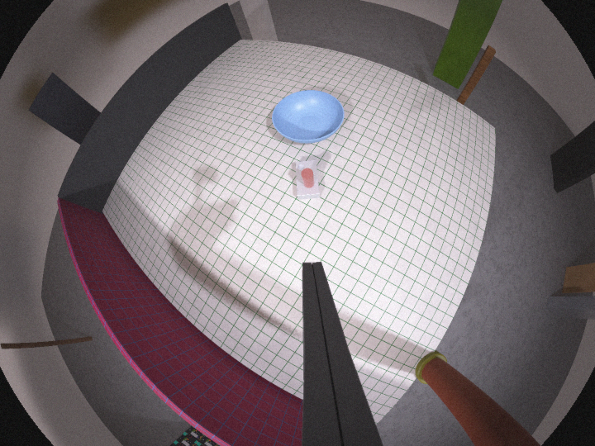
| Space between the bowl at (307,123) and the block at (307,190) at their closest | 2 inches |
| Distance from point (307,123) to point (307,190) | 9 inches |
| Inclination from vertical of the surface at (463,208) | 90° |
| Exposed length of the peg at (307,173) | 2 inches |
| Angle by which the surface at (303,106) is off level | 40° |
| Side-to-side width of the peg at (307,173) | 1 inch |
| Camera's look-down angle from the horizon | 75° |
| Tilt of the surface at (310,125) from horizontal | 0° |
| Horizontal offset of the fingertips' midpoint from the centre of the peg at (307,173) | 8 inches |
